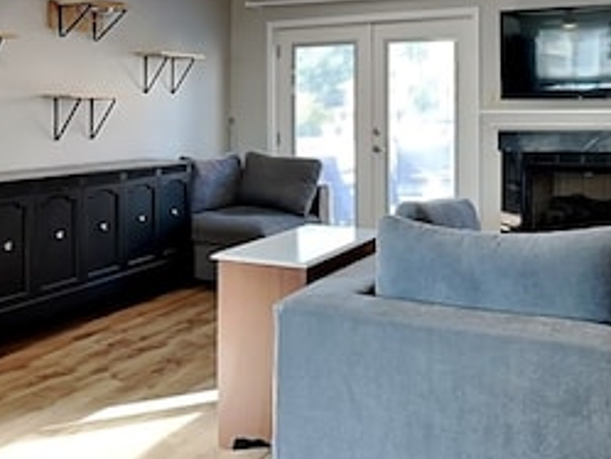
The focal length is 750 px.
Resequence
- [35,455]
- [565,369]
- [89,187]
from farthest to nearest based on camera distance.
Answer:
[89,187], [35,455], [565,369]

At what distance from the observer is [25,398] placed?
11.0 feet

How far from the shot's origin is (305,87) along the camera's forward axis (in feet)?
20.3

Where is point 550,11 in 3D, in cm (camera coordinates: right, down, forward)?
(172, -153, 505)

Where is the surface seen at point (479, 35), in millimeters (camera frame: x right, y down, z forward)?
(1286, -1427, 5356)

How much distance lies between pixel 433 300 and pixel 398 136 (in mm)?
3816

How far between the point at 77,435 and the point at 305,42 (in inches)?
156

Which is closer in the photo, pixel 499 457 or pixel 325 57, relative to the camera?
pixel 499 457

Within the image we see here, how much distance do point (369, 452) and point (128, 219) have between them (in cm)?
287

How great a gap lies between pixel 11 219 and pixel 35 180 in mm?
237

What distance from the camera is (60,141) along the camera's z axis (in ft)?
15.6

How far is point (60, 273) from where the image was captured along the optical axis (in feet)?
13.7

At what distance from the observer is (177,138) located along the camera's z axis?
5.83 metres

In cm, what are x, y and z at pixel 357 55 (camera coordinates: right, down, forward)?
(42, -139, 590)

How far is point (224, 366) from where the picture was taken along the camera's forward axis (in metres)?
2.78

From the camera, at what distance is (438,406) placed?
2022 mm

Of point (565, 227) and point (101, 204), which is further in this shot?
point (565, 227)

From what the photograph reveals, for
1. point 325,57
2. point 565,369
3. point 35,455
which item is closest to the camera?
point 565,369

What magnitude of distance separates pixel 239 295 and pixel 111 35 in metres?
3.00

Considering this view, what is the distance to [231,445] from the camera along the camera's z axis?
2.82 meters

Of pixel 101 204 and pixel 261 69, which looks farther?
pixel 261 69

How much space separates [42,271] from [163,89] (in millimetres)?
2015

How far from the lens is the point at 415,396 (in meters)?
2.05
